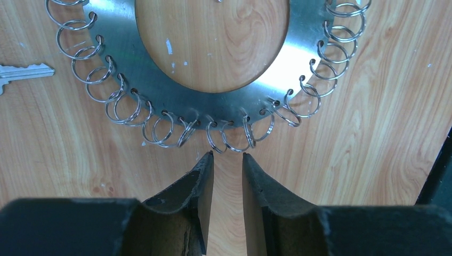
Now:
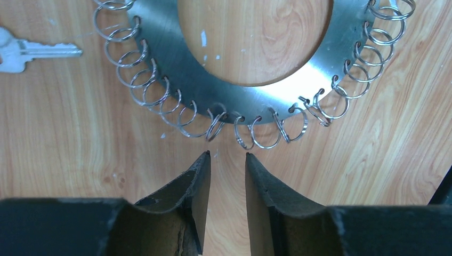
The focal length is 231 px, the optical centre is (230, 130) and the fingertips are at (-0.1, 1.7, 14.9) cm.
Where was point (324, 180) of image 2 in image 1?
[310, 174]
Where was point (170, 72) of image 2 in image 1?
[138, 84]
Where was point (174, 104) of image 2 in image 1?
[146, 116]
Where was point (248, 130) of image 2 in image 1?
[221, 134]
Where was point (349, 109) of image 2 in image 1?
[325, 102]
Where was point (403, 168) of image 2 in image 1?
[390, 156]
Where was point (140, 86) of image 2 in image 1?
[110, 100]
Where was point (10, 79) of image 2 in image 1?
out of view
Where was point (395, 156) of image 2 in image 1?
[379, 144]
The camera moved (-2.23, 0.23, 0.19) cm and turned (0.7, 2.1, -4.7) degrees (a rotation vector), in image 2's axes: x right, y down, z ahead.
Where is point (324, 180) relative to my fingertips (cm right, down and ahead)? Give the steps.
Match in image 1: (310, 174)
Lens distortion: small
With the camera's turn undone = (310, 174) rotated by (-0.7, -2.1, 4.7) degrees = (297, 182)
Disparity in x = 297 − 324 = -27 px
Pixels from centre = 297 − 230 = 67 px
Depth = (focal length × move right − pixels from centre × move ahead) / disparity = (231 × (-2.23) − 67 × 0.19) / (-27) = (-515.13 − 12.73) / (-27) = -527.86 / (-27) = 19.6 cm
Right of the camera = (x − centre x) × depth / focal length = (324 − 230) × 19.6 / 231 = 8.0 cm
Down from the camera = (y − centre y) × depth / focal length = (180 − 130) × 19.6 / 231 = 4.2 cm
From the fingertips = (right, down, depth) − fingertips = (8.0, 4.2, 19.6) − (-0.1, 1.7, 14.9) = (8.1, 2.5, 4.7) cm
Between the fingers? no
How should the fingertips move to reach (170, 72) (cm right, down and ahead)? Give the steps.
Match in image 1: (138, 84)
Lens distortion: small
With the camera's turn undone = (138, 84) rotated by (-0.7, -2.1, 4.7) degrees = (132, 78)
Disparity in x = 132 − 170 = -38 px
Pixels from centre = 132 − 230 = -98 px
Depth = (focal length × move right − pixels from centre × move ahead) / disparity = (231 × (-2.23) − (-98) × 0.19) / (-38) = (-515.13 − (-18.62)) / (-38) = -496.51 / (-38) = 13.1 cm
Right of the camera = (x − centre x) × depth / focal length = (170 − 230) × 13.1 / 231 = -3.4 cm
Down from the camera = (y − centre y) × depth / focal length = (72 − 130) × 13.1 / 231 = -3.3 cm
From the fingertips = (right, down, depth) − fingertips = (-3.4, -3.3, 13.1) − (-0.1, 1.7, 14.9) = (-3.3, -5.0, -1.8) cm
Between the fingers? no
